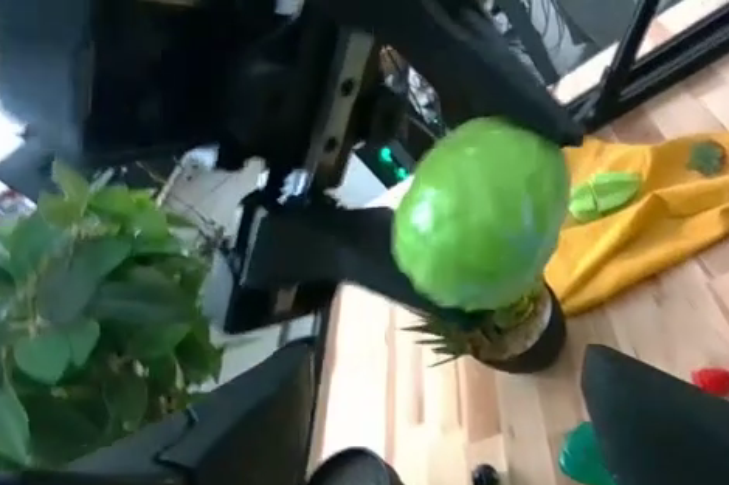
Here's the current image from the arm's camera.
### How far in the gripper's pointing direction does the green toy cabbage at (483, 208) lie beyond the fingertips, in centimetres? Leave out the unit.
1.4

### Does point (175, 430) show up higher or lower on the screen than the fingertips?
lower

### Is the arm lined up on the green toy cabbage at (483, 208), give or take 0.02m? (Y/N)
N

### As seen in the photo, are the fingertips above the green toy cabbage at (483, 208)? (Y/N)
N

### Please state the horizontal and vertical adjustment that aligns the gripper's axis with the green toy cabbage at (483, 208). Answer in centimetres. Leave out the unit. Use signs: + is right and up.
(0.5, 3.3)

